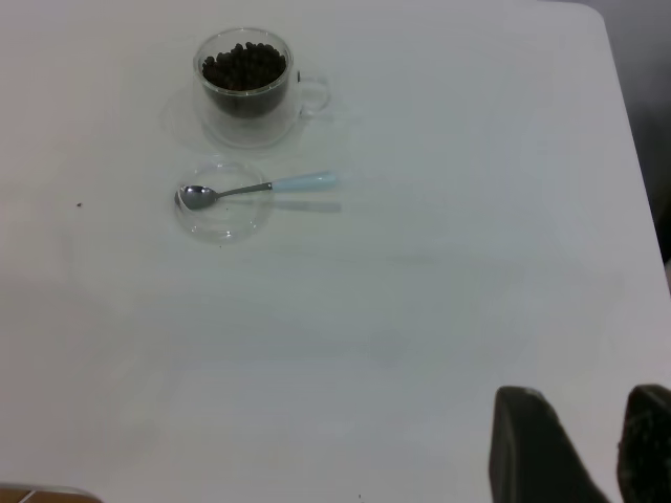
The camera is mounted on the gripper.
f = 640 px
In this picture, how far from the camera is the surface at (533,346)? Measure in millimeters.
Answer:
512 mm
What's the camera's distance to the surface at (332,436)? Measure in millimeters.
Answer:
473 mm
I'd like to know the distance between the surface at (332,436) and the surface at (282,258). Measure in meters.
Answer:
0.160 m
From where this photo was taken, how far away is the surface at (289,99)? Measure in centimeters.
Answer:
62.8 cm
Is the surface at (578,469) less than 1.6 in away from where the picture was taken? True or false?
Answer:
False
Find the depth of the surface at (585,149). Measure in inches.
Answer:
24.4 in
